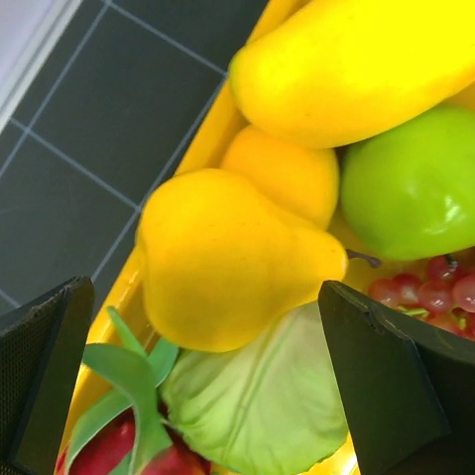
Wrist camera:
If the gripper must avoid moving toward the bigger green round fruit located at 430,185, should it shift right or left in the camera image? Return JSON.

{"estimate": "left"}

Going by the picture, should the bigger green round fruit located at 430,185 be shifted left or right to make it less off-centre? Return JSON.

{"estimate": "left"}

